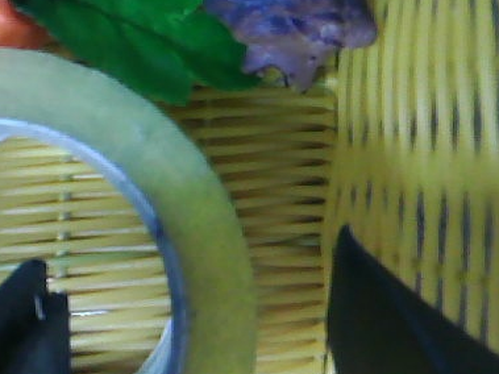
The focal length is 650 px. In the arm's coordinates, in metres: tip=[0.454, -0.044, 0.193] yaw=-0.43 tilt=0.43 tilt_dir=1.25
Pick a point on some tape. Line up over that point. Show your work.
Tape: pixel (212, 260)
Going straight down, the gripper lands at: (201, 289)
Error right in the image ~ 0.002 m
Error up in the image ~ 0.007 m
Image right, in the arm's axes = (cos(yaw), sin(yaw)) = (cos(-0.43), sin(-0.43)) = (0.909, -0.417)
Image up, in the arm's axes = (-sin(yaw), cos(yaw)) = (0.417, 0.909)
Move = error right * image right + error up * image up = 0.002 * (0.909, -0.417) + 0.007 * (0.417, 0.909) = (0.005, 0.006) m
Goal = tip + move = (0.454, -0.044) + (0.005, 0.006) = (0.459, -0.038) m
Distance to move = sqrt(0.005**2 + 0.006**2) = 0.008 m
Lined up before the move (within 0.02 m)? 0.008 < 0.02, so yes
